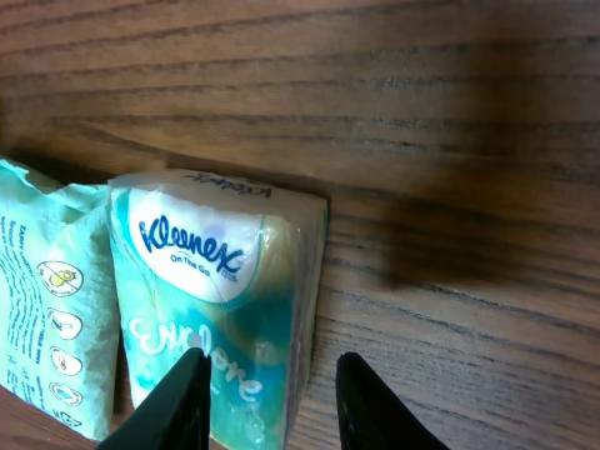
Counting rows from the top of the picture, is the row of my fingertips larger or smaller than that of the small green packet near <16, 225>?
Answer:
larger
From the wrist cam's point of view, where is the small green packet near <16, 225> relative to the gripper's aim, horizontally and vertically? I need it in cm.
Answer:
left: 7.4cm, up: 2.5cm
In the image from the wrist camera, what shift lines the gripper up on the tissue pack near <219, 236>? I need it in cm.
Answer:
left: 1.5cm, up: 3.1cm
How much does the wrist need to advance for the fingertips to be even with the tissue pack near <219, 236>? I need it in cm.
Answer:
0.8cm
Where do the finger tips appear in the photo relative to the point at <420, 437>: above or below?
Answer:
above
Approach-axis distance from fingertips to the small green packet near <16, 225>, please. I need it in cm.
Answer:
2.7cm
